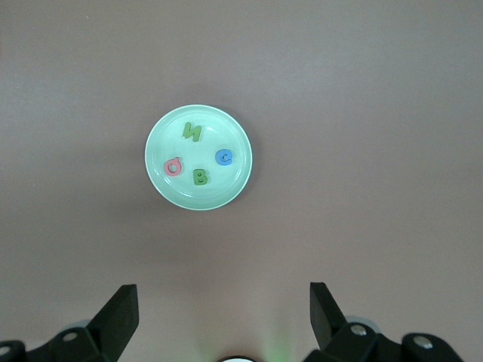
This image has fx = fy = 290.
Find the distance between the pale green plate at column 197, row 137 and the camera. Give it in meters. Somewhere near 0.550 meters.
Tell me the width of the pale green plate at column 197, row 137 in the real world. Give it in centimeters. Looks like 19.8 centimeters.
